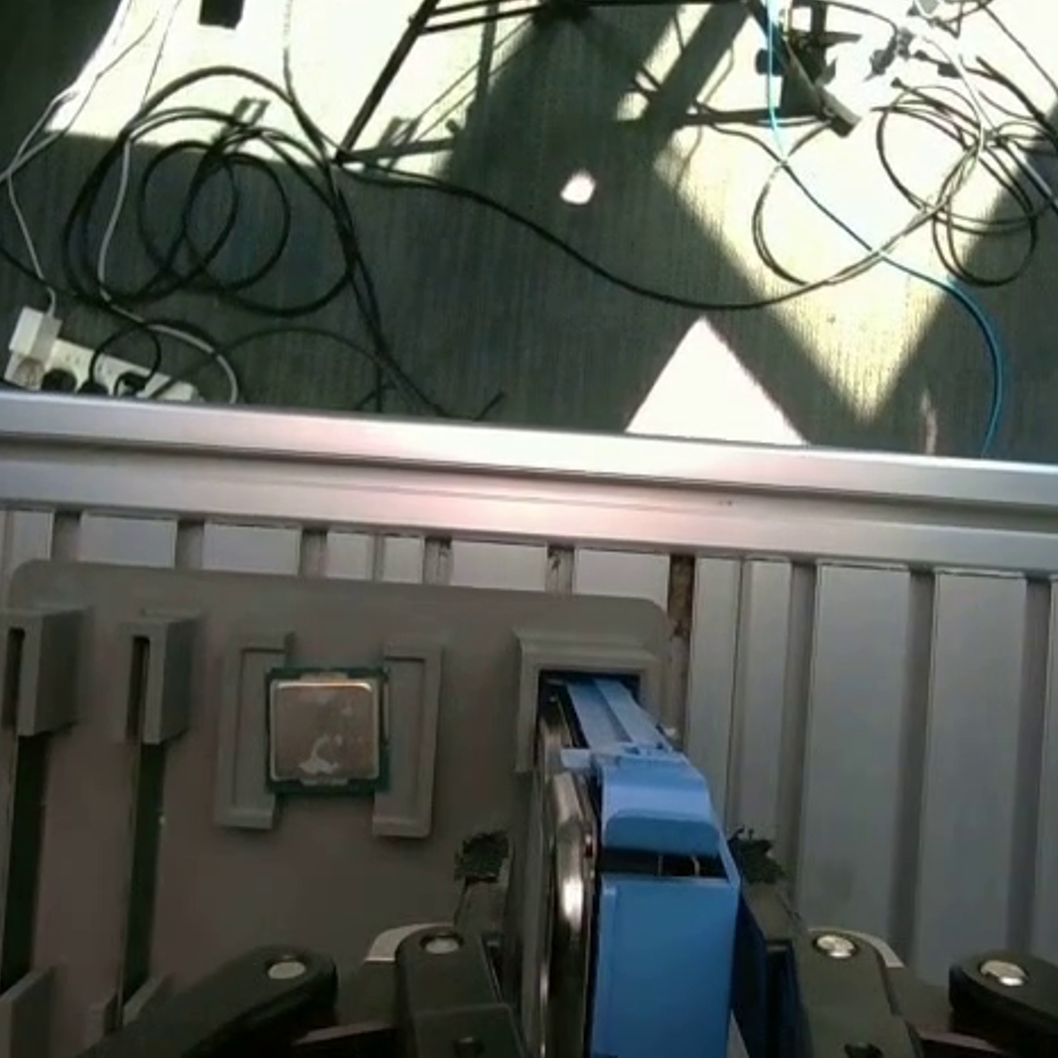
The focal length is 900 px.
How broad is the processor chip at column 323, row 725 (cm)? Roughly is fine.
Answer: 3 cm
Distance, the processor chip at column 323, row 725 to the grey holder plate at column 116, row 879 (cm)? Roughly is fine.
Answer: 8 cm
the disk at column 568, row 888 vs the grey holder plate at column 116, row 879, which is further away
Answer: the grey holder plate
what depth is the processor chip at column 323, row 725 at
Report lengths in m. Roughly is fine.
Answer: 0.27 m
